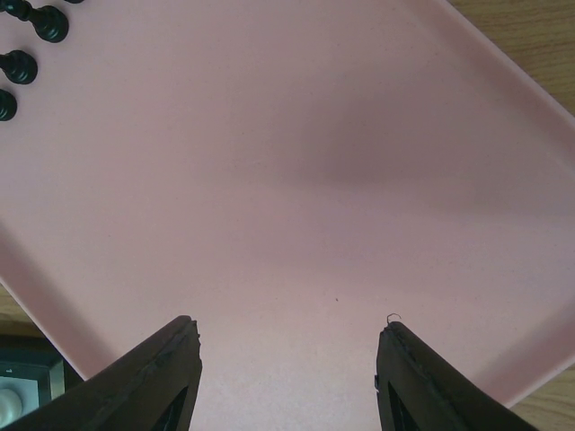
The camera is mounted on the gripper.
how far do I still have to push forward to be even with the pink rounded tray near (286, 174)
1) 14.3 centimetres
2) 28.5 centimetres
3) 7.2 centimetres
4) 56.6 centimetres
3
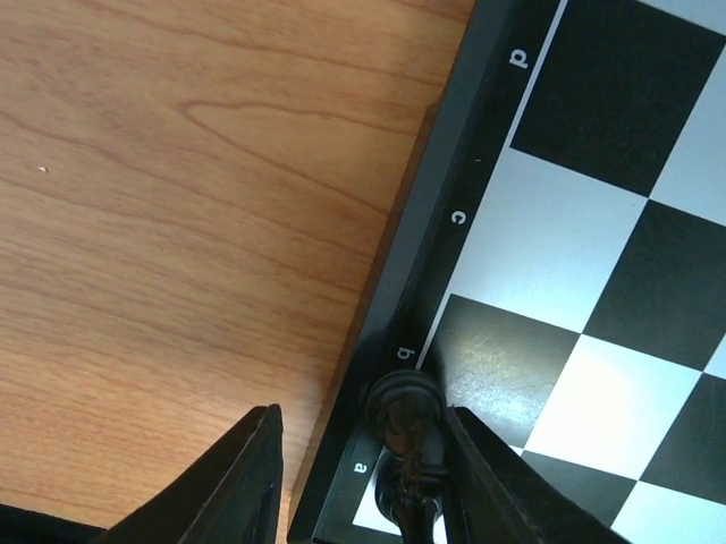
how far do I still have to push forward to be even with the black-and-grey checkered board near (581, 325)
1.3 centimetres
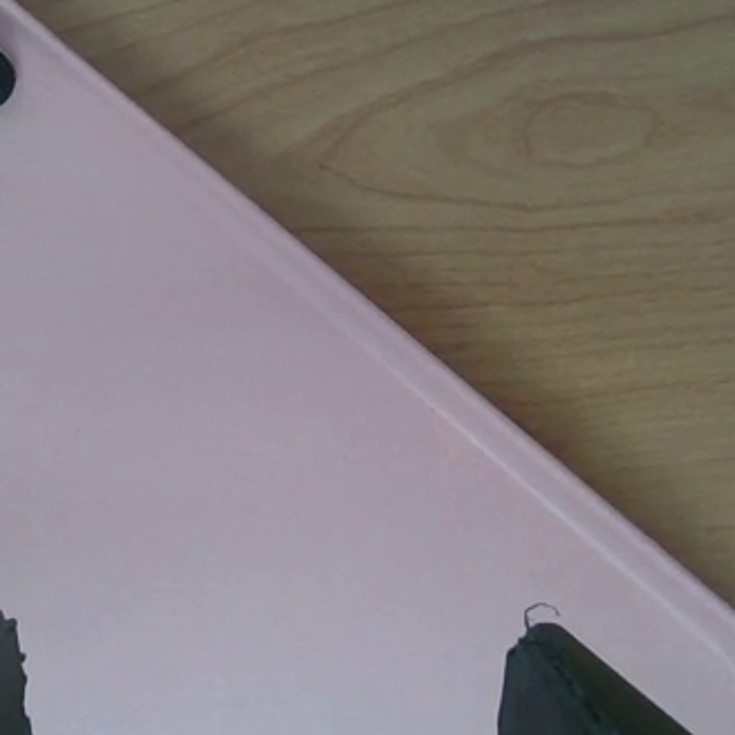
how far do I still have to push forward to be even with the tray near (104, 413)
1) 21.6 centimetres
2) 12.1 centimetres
2
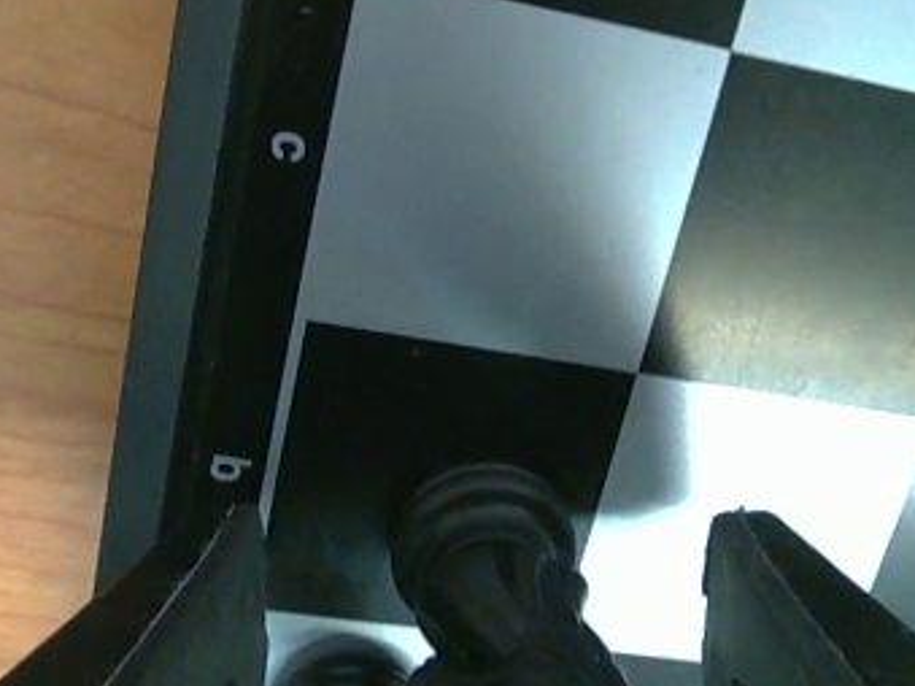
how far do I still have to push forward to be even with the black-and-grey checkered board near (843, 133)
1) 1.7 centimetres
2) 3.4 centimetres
1
